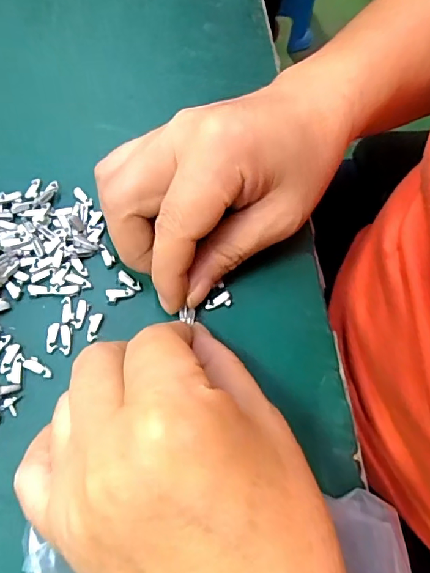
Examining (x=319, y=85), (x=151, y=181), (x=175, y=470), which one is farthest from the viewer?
(x=319, y=85)

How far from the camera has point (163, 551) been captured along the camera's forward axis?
0.129m

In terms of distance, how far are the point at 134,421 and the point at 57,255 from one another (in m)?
0.110

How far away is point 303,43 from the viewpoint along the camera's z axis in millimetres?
1274

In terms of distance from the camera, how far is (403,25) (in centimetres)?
23.8

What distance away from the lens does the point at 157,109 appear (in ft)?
0.855

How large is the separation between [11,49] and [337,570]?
11.80 inches

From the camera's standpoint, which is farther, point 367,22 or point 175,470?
point 367,22

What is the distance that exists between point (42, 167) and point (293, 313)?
0.148 meters

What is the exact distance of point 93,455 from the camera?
0.136 metres

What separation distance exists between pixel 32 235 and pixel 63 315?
0.043 metres

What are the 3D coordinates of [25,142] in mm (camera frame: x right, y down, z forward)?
(-104, -80, 241)

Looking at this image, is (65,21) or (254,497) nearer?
(254,497)

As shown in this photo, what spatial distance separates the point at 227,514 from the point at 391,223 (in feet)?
0.615

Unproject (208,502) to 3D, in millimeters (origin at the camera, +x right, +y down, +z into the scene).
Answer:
(-2, 53, 127)

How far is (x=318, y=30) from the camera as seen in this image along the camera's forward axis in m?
1.415

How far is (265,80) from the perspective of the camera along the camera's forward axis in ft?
0.894

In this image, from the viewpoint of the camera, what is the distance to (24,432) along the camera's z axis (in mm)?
191

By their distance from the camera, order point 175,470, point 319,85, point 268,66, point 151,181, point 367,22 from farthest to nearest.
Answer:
point 268,66
point 367,22
point 319,85
point 151,181
point 175,470

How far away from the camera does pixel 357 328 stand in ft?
0.896

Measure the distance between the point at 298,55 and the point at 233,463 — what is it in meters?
1.390

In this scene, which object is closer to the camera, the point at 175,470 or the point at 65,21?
the point at 175,470

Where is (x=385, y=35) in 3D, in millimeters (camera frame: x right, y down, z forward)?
(88, -131, 233)
